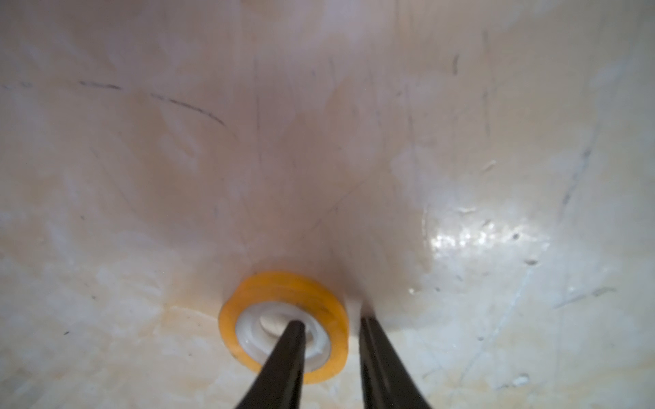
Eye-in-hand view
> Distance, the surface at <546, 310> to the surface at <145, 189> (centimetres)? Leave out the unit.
14.8
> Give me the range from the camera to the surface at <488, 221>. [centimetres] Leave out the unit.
7.0
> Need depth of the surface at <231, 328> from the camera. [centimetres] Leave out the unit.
10.0
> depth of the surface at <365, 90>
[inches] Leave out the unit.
2.4
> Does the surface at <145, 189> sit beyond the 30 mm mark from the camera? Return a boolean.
True
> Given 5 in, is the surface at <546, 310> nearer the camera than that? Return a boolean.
True
